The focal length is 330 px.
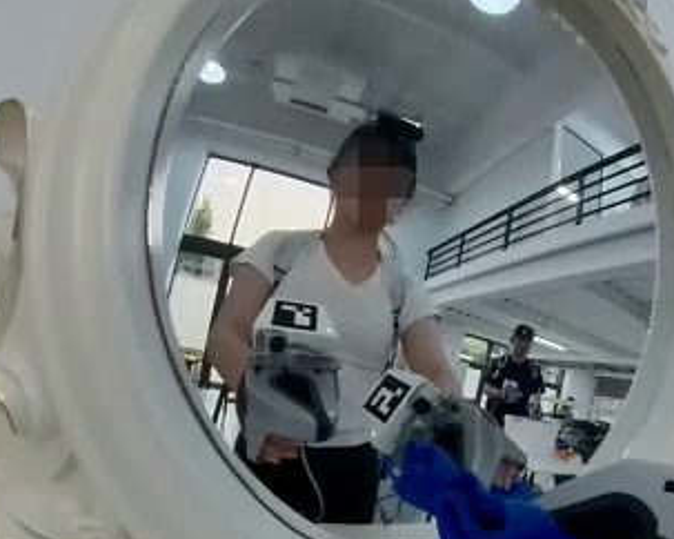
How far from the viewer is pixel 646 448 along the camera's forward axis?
0.620 feet

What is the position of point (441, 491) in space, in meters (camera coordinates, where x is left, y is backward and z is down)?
(-0.056, -0.152, 0.121)

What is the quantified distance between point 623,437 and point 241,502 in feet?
1.084

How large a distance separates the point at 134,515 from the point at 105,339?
7.9 centimetres

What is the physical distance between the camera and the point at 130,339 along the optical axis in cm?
13.7

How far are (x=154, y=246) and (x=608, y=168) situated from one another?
4.374m

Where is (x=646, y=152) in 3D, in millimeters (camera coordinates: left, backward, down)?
(-338, -305, -165)

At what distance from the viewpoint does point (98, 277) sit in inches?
5.30

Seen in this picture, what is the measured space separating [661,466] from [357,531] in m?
0.565

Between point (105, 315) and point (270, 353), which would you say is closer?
point (105, 315)

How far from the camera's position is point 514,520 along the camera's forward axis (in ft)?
0.379

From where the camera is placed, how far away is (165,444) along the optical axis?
131 mm

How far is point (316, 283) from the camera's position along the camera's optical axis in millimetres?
705

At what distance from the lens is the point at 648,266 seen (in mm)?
2170

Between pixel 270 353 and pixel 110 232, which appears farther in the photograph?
pixel 270 353

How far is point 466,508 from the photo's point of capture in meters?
0.132

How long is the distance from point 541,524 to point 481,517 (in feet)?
0.108

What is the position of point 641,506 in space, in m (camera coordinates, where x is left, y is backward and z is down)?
(-0.141, -0.089, 0.100)

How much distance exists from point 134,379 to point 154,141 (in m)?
0.116

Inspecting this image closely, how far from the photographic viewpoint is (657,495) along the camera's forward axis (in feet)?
0.283
